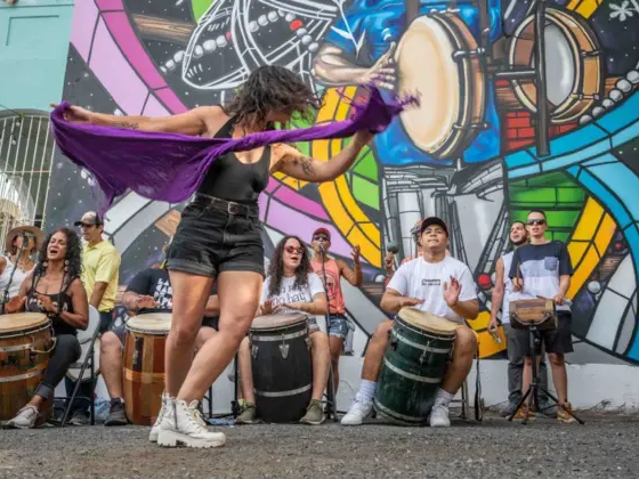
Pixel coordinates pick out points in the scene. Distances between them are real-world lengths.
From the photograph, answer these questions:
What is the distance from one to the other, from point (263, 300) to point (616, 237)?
3.61 m

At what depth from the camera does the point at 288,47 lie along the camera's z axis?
8907 millimetres

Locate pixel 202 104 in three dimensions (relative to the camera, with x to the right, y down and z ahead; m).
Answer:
(-1.33, -1.54, 8.87)

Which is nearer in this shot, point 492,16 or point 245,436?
point 245,436

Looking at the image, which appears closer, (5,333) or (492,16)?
(5,333)

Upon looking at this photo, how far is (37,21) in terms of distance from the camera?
1043 centimetres

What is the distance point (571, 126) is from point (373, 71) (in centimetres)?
215

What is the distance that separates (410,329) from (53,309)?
9.04 ft

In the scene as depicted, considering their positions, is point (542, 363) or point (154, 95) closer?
point (542, 363)

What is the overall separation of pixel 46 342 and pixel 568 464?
405 cm

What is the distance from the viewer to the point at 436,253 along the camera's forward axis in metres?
6.04

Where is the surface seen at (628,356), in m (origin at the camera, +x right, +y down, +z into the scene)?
(2.96, 1.12, 7.46)

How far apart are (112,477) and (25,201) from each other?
919cm

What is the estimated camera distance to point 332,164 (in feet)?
11.8

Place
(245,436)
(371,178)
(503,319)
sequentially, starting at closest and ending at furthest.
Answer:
(245,436) → (503,319) → (371,178)

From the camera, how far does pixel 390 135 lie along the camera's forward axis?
8.33m

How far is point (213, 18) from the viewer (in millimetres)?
9058

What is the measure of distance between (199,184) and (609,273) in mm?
5417

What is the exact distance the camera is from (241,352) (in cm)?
608

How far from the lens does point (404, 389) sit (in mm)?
5393

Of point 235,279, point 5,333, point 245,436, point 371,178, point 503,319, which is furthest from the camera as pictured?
point 371,178

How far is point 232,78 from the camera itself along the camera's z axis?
8.97 metres

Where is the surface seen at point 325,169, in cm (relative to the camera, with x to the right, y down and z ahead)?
(3, -33, 365)
